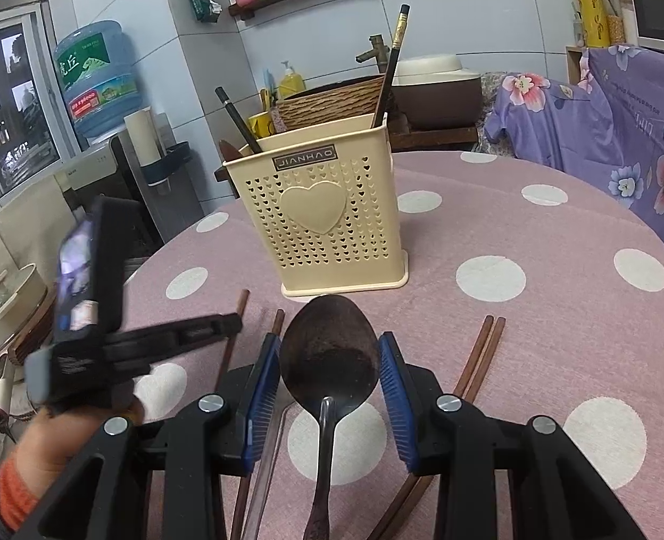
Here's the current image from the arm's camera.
Prompt: Work out which of pixel 561,181 and pixel 259,136 is closer to the camera. Tell me briefly.
Response: Pixel 561,181, by the look of it.

Prompt: Can you measure pixel 561,181 to pixel 161,330? Tell me briefly.
Response: Estimated: 0.52 m.

Prompt: Find the depth of pixel 242,389. Tell me briefly.
Response: 0.09 m.

Prompt: What's the depth to pixel 161,330? Tell me briefly.
Response: Roughly 0.14 m.

Prompt: between pixel 169,373 and pixel 482,435 which is further from camera
Answer in a sentence.
Response: Pixel 169,373 is the farther one.

Prompt: Pixel 482,435 from pixel 259,136, distance? Tell me briefly.
Response: About 1.23 m.

